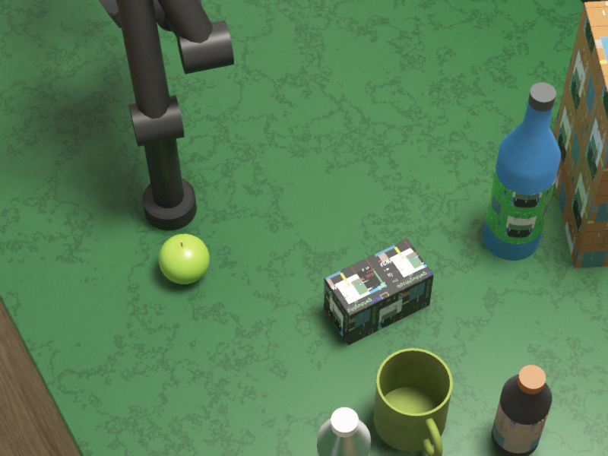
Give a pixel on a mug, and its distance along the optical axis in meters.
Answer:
(413, 393), 1.631 meters

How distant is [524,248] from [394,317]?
20.0 cm

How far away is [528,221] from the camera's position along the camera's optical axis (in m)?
1.671

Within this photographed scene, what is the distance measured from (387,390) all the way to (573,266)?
1.042 feet

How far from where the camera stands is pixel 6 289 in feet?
5.663

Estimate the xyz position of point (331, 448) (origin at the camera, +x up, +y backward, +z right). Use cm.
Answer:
(-24.5, -145.3, 3.1)

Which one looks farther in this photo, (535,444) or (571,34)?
(571,34)

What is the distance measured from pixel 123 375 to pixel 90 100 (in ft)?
1.504

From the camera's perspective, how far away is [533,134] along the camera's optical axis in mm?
1560

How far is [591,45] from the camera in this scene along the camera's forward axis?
1577mm

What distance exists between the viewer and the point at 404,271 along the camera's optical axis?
64.86 inches

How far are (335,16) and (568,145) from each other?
0.461 m

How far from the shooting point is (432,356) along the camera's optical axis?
1.556 m

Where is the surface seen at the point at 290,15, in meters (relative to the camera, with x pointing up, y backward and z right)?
(0.325, -2.001, -0.020)

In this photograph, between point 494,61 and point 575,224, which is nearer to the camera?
point 575,224

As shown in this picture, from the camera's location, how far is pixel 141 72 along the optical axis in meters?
1.566

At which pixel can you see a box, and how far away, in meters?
[378,291], 1.631 meters

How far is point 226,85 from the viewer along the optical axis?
192.3 centimetres

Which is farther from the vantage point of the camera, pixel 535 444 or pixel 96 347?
pixel 96 347
